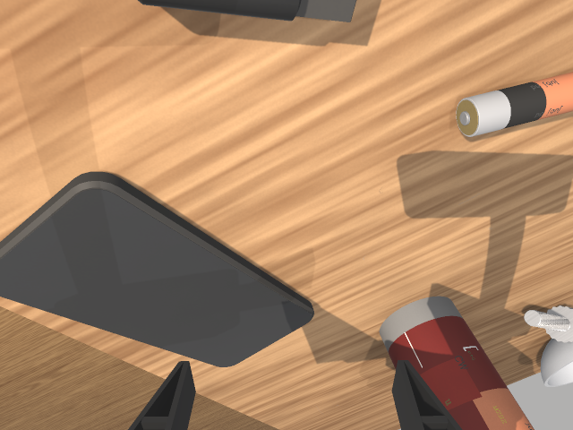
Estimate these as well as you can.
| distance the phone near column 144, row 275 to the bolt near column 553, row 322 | 29.6 centimeters |
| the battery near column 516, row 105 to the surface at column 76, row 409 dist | 261.0 centimeters |
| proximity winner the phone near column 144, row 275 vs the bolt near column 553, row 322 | The phone |
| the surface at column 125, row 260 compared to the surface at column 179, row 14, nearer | The surface at column 179, row 14 |
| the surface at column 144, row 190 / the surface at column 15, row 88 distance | 4.8 centimeters |
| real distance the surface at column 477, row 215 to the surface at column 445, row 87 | 8.7 centimeters |
